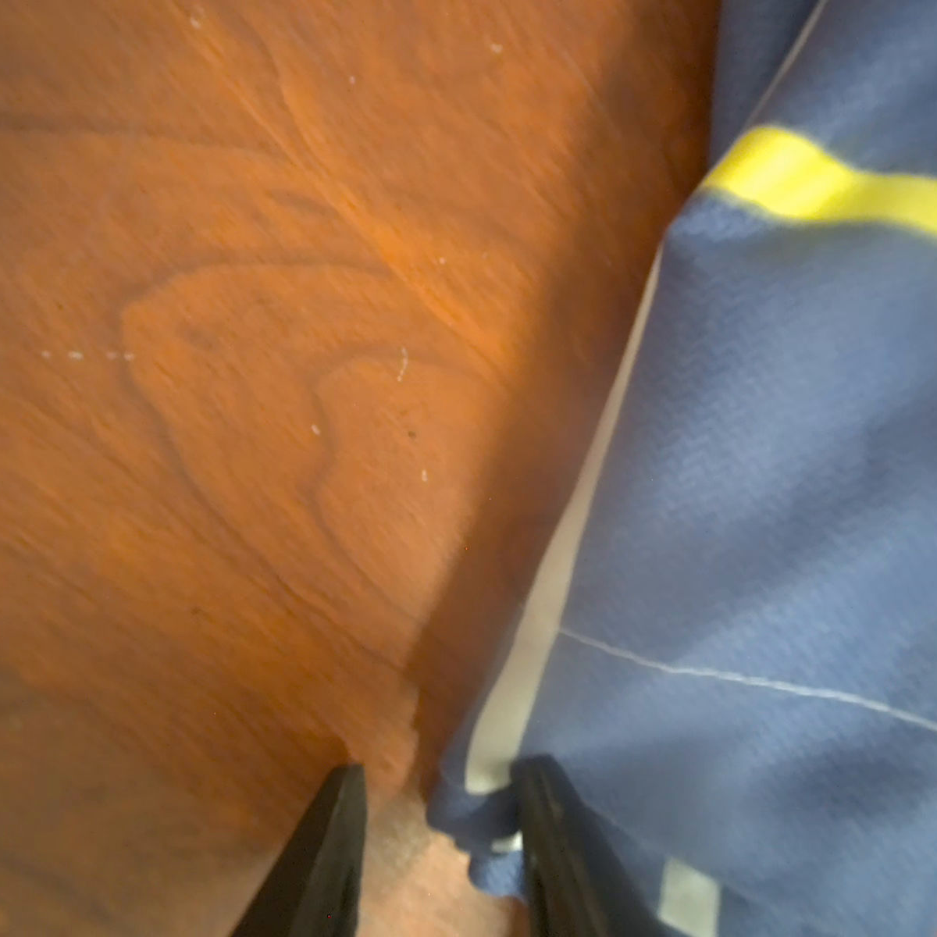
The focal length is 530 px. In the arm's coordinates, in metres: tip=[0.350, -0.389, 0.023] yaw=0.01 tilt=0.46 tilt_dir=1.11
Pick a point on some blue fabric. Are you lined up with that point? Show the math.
Blue fabric: pixel (845, 486)
Spot straight below the gripper: (452, 770)
Offset right in the image ≈ 0.060 m
Offset up in the image ≈ 0.048 m
Image right, in the arm's axes = (cos(yaw), sin(yaw)) = (cos(0.01), sin(0.01)) = (1.000, 0.010)
Image up, in the arm's axes = (-sin(yaw), cos(yaw)) = (-0.010, 1.000)
Move = offset right * image right + offset up * image up = 0.060 * (1.000, 0.010) + 0.048 * (-0.010, 1.000) = (0.060, 0.049) m
New position = tip + move = (0.350, -0.389) + (0.060, 0.049) = (0.410, -0.340) m
Distance to move = sqrt(0.060^2 + 0.049^2) = 0.077 m
Lined up (within 0.02 m)? 0.077 >= 0.02, so no
